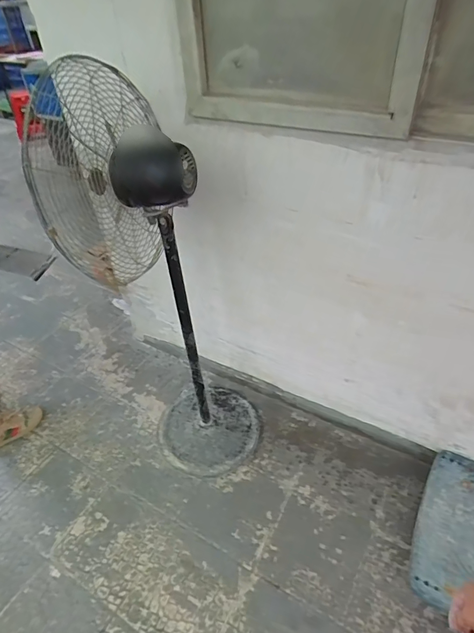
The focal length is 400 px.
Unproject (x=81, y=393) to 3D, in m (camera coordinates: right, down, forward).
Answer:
(-0.744, 0.368, 1.906)

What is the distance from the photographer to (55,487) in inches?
60.65

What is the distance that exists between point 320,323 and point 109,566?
1.064 metres

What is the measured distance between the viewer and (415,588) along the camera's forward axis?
3.604 ft

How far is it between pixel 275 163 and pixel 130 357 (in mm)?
1329

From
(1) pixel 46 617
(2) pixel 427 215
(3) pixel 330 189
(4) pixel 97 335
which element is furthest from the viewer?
(4) pixel 97 335

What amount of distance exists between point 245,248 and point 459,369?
0.763 m

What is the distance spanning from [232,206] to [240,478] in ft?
3.245

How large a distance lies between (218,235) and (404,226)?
602 millimetres

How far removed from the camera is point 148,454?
1.598 m

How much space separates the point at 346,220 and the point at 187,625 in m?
1.259

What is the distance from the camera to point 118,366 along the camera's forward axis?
203.0 centimetres

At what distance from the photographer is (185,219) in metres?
1.351

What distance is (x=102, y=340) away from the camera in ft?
7.186

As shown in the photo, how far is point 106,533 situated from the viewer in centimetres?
139.6

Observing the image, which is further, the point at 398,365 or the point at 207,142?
the point at 398,365

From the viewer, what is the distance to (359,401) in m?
1.489

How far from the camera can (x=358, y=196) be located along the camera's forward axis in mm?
1038

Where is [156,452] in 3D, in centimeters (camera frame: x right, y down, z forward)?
(-32.3, 54.5, 159.4)

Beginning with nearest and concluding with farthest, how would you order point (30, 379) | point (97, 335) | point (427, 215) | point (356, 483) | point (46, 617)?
1. point (427, 215)
2. point (46, 617)
3. point (356, 483)
4. point (30, 379)
5. point (97, 335)

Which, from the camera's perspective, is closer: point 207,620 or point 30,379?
point 207,620

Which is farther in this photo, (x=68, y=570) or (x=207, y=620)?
(x=68, y=570)

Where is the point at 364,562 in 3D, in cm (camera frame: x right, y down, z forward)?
(40.9, 78.6, 127.1)
